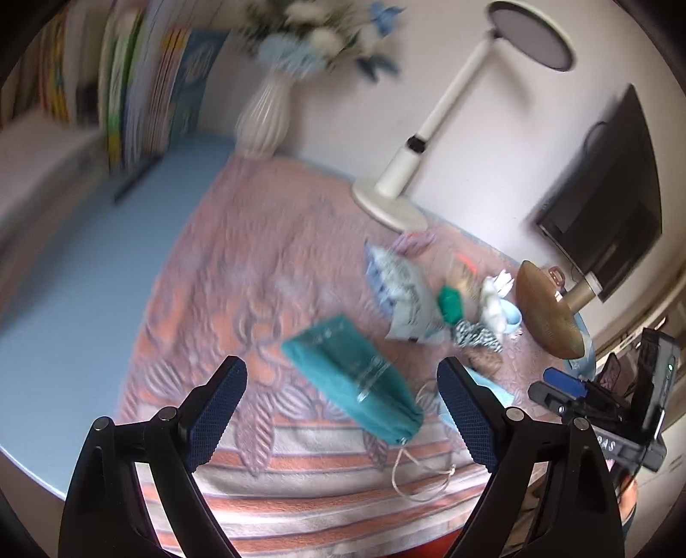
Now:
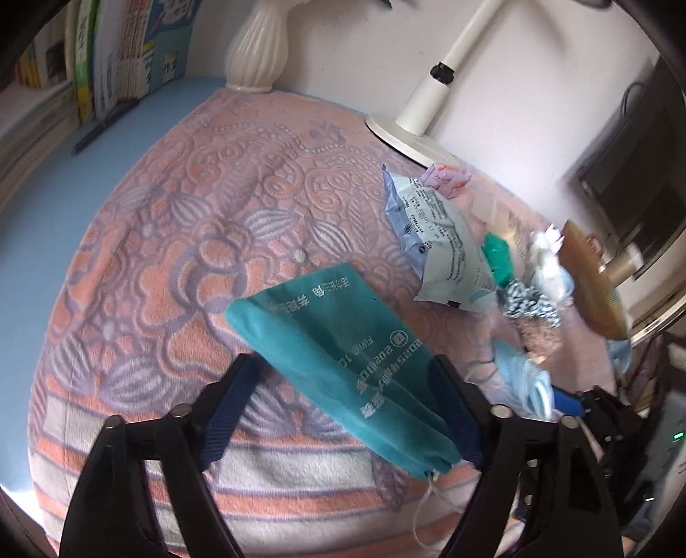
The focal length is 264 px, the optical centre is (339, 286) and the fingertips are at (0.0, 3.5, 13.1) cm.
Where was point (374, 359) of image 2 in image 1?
[363, 372]
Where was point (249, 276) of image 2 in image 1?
[282, 323]
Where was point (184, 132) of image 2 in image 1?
[216, 204]
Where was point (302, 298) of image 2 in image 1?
[319, 336]
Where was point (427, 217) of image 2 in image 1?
[395, 280]
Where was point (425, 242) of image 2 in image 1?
[393, 298]
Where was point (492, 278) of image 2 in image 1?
[442, 320]
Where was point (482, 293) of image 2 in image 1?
[435, 331]
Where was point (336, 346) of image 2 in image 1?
[341, 365]
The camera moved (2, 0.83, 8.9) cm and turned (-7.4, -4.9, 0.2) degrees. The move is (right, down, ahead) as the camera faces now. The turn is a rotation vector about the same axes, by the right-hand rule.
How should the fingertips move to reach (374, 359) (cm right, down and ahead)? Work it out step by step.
In image 1: (363, 372)
Lens distortion: too large to triangulate
Estimated depth ≈ 12.1 cm
Right of the camera = (x − centre x) × depth ÷ focal length = (374 − 339) × 12.1 ÷ 264 = 1.6 cm
Down from the camera = (y − centre y) × depth ÷ focal length = (359 − 286) × 12.1 ÷ 264 = 3.3 cm
Offset = (right, down, depth) − fingertips = (1.6, 3.3, 12.1) − (0.0, 3.5, 13.1) = (1.6, -0.2, -1.0) cm
Is that point where the fingertips would close? yes
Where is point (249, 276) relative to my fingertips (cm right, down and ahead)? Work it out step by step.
In image 1: (282, 323)
Lens distortion: small
With the camera's turn undone = (282, 323) rotated by (7.4, 4.9, -0.2) degrees = (306, 289)
Disparity in x = 306 − 249 = 57 px
Pixels from centre = 306 − 339 = -33 px
Depth = (focal length × move right − pixels from centre × move ahead) ÷ disparity = (264 × 2 − (-33) × 8.9) ÷ 57 = (528 − (-293.7)) ÷ 57 = 821.7 ÷ 57 = 14.4 cm
Right of the camera ≈ -5.1 cm
Down from the camera ≈ -0.6 cm
Offset = (right, down, depth) − fingertips = (-5.1, -0.6, 14.4) − (0.0, 3.5, 13.1) = (-5.1, -4.1, 1.3) cm
Is that point where the fingertips would close? no
